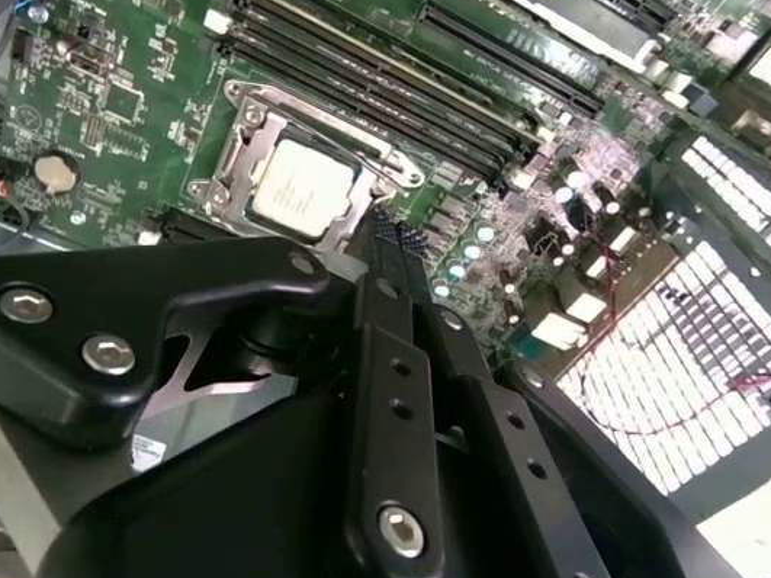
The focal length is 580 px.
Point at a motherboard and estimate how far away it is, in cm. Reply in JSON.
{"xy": [475, 99], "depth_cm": 25.4}
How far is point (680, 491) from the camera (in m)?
0.205
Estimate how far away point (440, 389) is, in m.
0.106
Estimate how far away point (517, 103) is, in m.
0.255
